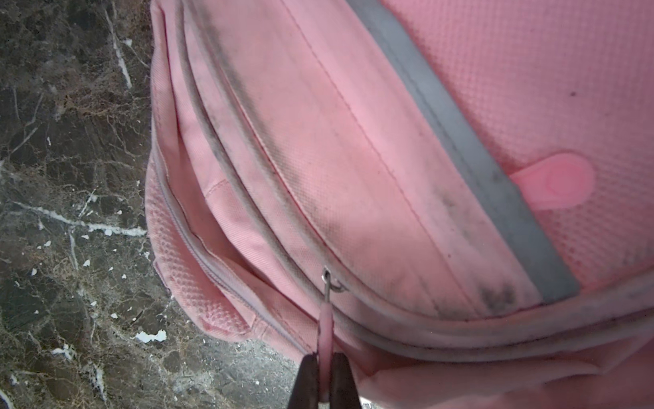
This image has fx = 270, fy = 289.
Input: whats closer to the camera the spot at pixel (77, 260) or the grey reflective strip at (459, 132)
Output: grey reflective strip at (459, 132)
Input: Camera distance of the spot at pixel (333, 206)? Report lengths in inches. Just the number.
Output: 3.9
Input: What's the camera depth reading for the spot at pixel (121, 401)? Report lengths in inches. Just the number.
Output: 8.7
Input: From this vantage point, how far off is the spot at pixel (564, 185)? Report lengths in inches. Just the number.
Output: 2.9
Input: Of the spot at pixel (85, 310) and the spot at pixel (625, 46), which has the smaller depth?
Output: spot at pixel (625, 46)
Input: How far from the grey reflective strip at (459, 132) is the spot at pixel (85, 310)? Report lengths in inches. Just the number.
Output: 12.8
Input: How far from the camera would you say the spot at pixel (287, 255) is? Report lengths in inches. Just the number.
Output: 4.4
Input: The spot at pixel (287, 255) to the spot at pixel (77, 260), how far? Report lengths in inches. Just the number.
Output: 10.1
